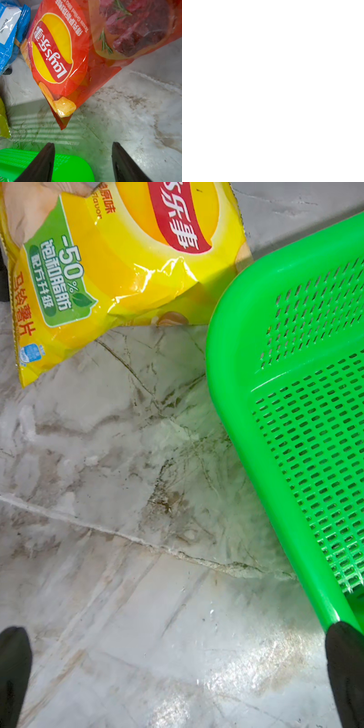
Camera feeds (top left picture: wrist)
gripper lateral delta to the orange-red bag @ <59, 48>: Left: 1.1 inches.
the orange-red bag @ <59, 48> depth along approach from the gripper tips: 2.5 inches.
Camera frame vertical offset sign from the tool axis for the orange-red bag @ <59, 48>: Up.
